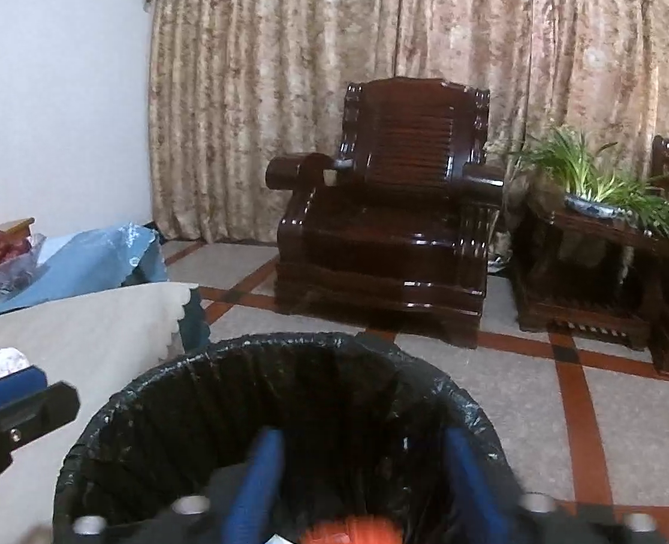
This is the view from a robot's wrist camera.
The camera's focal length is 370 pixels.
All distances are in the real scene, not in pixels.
The spot at (400, 221) and the spot at (186, 412) are 1.26 m apart.
Between the spot at (186, 412) and the spot at (586, 534), the one more in the foreground is the spot at (586, 534).
The spot at (352, 66) appears at a camera distance of 1.79 m.
Along the camera's viewing axis, the spot at (279, 67) is 1.97 m out.
Looking through the camera, the spot at (400, 221) is about 1.47 m away.
